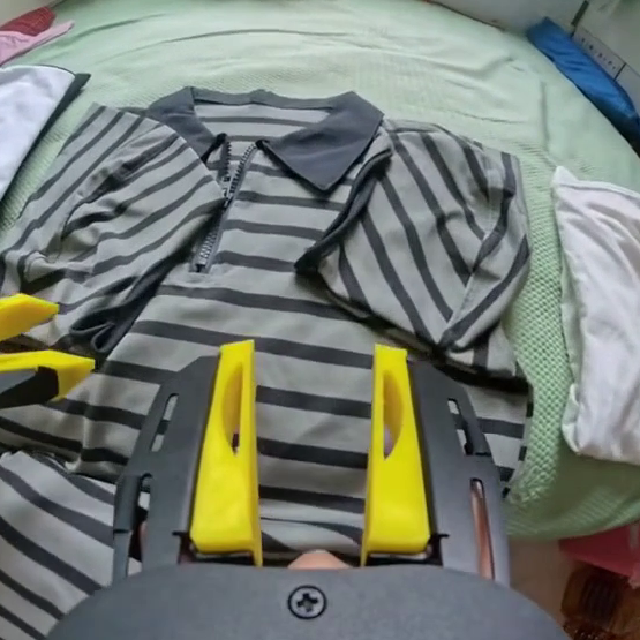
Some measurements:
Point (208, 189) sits 30.3 cm from the camera.
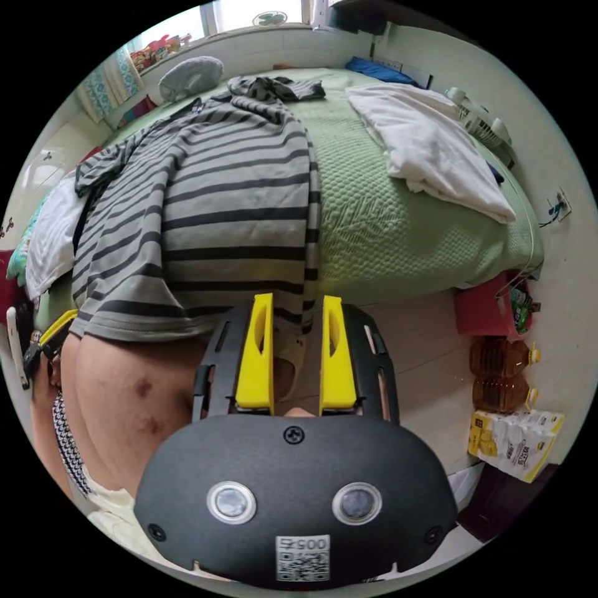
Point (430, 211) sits 17.0 cm from the camera.
